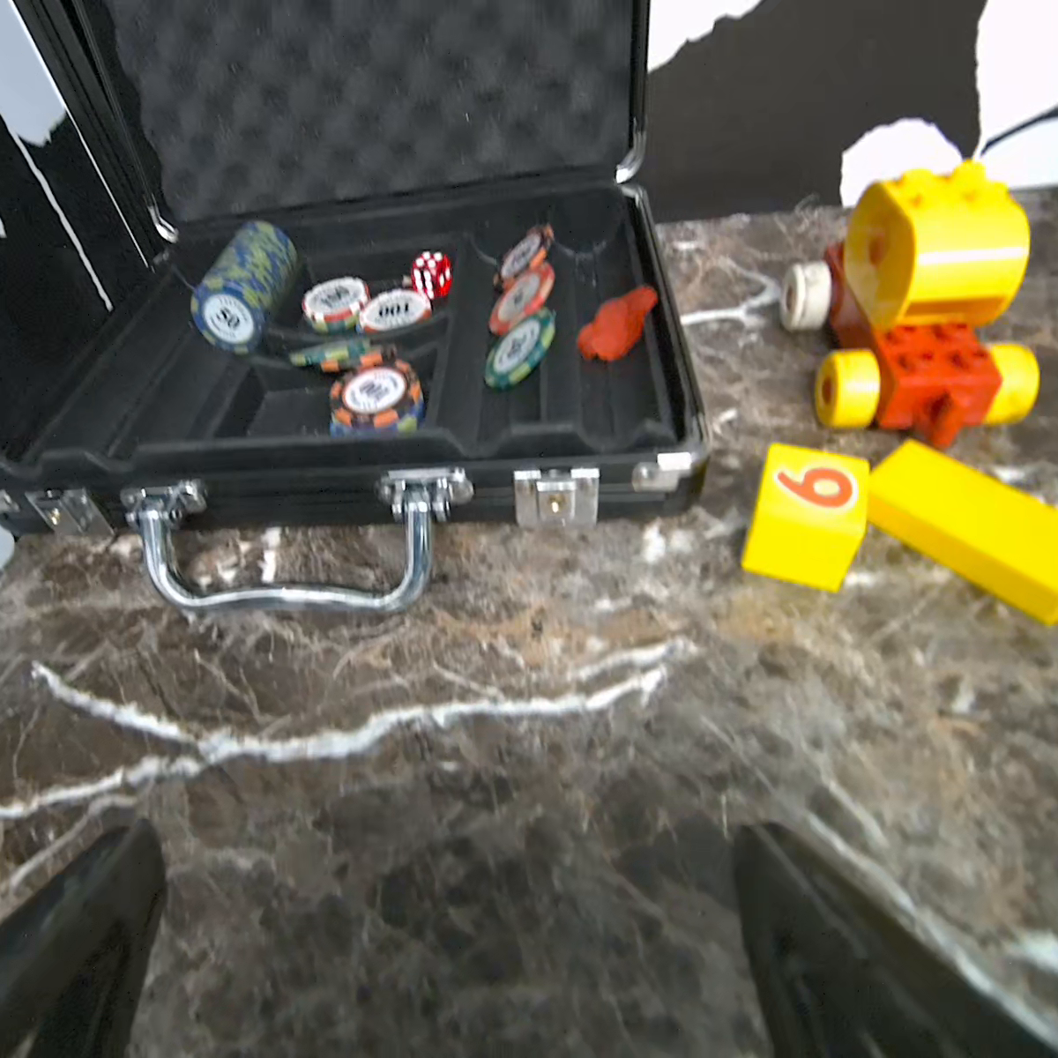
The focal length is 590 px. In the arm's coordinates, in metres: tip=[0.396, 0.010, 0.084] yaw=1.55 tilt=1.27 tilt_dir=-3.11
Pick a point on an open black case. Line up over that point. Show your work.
Open black case: pixel (345, 495)
Where the gripper would land: (487, 948)
Error right in the image ≈ -0.043 m
Error up in the image ≈ 0.126 m
Image right, in the arm's axes = (cos(yaw), sin(yaw)) = (cos(1.55), sin(1.55)) = (0.021, 1.000)
Image up, in the arm's axes = (-sin(yaw), cos(yaw)) = (-1.000, 0.021)
Move = error right × image right + error up × image up = -0.043 × (0.021, 1.000) + 0.126 × (-1.000, 0.021) = (-0.127, -0.040) m
Target = tip + move = (0.396, 0.010) + (-0.127, -0.040) = (0.269, -0.030) m
Distance to move = √((-0.127)² + (-0.040)²) = 0.133 m
Lined up already (within 0.02 m)? 0.133 ≥ 0.02, so no
